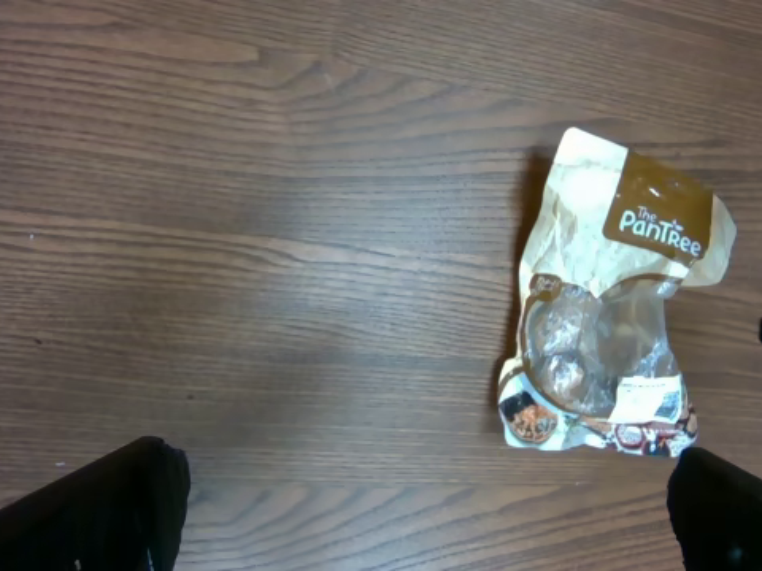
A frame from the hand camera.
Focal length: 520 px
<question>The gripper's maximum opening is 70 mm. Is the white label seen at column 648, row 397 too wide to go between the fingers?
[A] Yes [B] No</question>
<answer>[B]</answer>
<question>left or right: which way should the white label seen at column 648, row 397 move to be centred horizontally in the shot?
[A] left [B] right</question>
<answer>[A]</answer>
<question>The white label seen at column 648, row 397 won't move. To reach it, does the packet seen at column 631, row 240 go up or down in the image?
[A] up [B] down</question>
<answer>[B]</answer>
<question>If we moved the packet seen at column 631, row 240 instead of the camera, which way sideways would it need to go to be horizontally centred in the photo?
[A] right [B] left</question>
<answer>[B]</answer>
